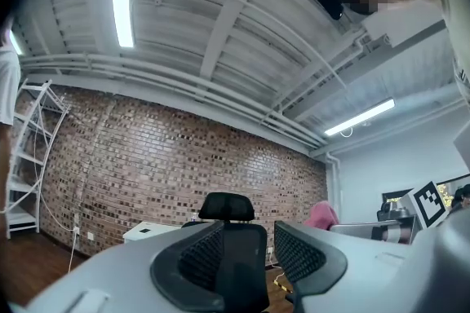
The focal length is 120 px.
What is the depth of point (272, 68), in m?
1.431
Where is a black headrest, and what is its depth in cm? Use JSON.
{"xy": [224, 206], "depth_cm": 70.7}
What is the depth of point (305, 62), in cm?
125.5
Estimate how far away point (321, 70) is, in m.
1.284
